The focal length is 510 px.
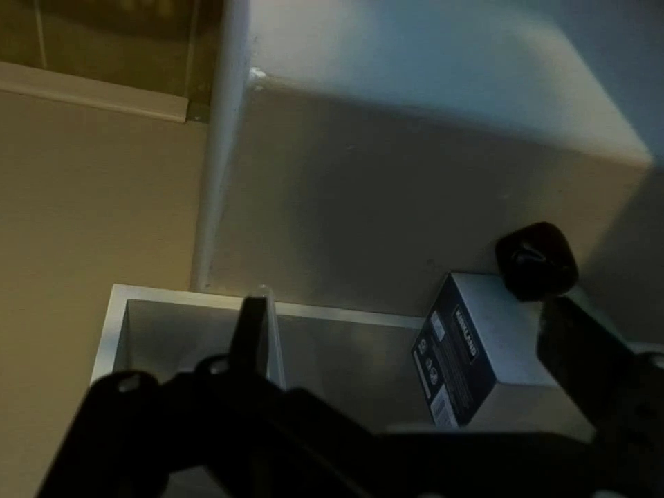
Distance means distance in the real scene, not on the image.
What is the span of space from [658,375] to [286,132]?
0.795 ft

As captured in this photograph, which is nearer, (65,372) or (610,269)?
(610,269)

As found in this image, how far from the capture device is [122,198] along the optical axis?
94.8 centimetres

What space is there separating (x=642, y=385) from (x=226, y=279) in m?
0.34

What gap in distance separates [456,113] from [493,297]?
0.526 feet

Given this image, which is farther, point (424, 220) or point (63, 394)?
point (63, 394)

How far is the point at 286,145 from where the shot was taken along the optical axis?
0.32m

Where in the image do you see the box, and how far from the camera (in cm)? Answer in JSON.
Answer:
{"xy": [456, 352], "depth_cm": 40.5}

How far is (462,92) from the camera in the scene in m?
0.33

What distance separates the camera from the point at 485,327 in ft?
1.25

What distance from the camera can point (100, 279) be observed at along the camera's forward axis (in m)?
0.84

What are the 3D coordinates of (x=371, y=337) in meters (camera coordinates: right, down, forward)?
(0.037, 0.084, 0.482)

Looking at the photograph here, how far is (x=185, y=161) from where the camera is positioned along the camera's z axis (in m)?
1.04

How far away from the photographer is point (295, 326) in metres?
0.46

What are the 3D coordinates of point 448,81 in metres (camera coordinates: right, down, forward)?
(0.075, -0.109, 0.333)

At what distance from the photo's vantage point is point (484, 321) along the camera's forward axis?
1.269ft

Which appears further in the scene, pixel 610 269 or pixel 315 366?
pixel 315 366

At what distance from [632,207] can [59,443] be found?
72.3cm
